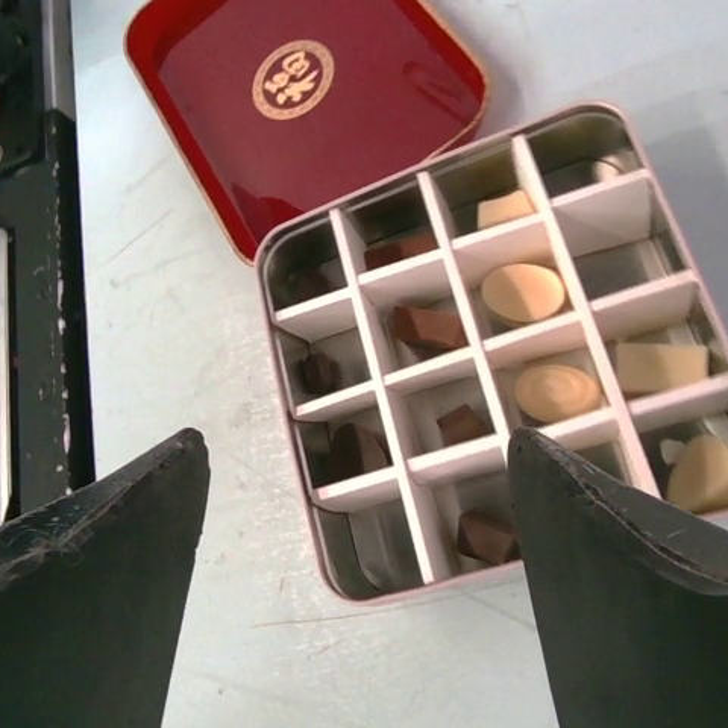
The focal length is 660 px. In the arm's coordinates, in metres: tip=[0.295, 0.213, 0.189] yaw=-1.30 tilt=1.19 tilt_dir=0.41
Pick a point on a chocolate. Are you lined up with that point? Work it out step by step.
Chocolate: pixel (487, 545)
Going straight down, the gripper lands at: (482, 500)
Offset right in the image ≈ 0.005 m
Offset up in the image ≈ -0.021 m
Image right, in the arm's axes = (cos(yaw), sin(yaw)) = (cos(-1.30), sin(-1.30)) = (0.267, -0.964)
Image up, in the arm's axes = (-sin(yaw), cos(yaw)) = (0.964, 0.267)
Move = offset right · image right + offset up · image up = 0.005 · (0.267, -0.964) + (-0.021) · (0.964, 0.267) = (-0.019, -0.010) m
New position = tip + move = (0.295, 0.213) + (-0.019, -0.010) = (0.276, 0.203) m
Distance to move = √((-0.019)² + (-0.010)²) = 0.021 m
Lined up (within 0.02 m)? 0.021 ≥ 0.02, so no
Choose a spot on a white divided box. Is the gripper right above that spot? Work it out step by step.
White divided box: pixel (599, 234)
Going straight down, the gripper lands at: (482, 500)
Offset right in the image ≈ 0.064 m
Offset up in the image ≈ 0.117 m
Image right, in the arm's axes = (cos(yaw), sin(yaw)) = (cos(-1.30), sin(-1.30)) = (0.267, -0.964)
Image up, in the arm's axes = (-sin(yaw), cos(yaw)) = (0.964, 0.267)
Move = offset right · image right + offset up · image up = 0.064 · (0.267, -0.964) + 0.117 · (0.964, 0.267) = (0.130, -0.030) m
New position = tip + move = (0.295, 0.213) + (0.130, -0.030) = (0.425, 0.183) m
Distance to move = √(0.130² + (-0.030)²) = 0.133 m
Lined up (within 0.02 m)? 0.133 ≥ 0.02, so no
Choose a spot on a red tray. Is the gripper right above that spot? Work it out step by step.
Red tray: pixel (313, 91)
Going straight down, the gripper lands at: (482, 500)
Offset right in the image ≈ -0.089 m
Offset up in the image ≈ 0.251 m
Image right, in the arm's axes = (cos(yaw), sin(yaw)) = (cos(-1.30), sin(-1.30)) = (0.267, -0.964)
Image up, in the arm's axes = (-sin(yaw), cos(yaw)) = (0.964, 0.267)
Move = offset right · image right + offset up · image up = -0.089 · (0.267, -0.964) + 0.251 · (0.964, 0.267) = (0.218, 0.153) m
New position = tip + move = (0.295, 0.213) + (0.218, 0.153) = (0.513, 0.366) m
Distance to move = √(0.218² + 0.153²) = 0.266 m
Lined up (within 0.02 m)? 0.266 ≥ 0.02, so no
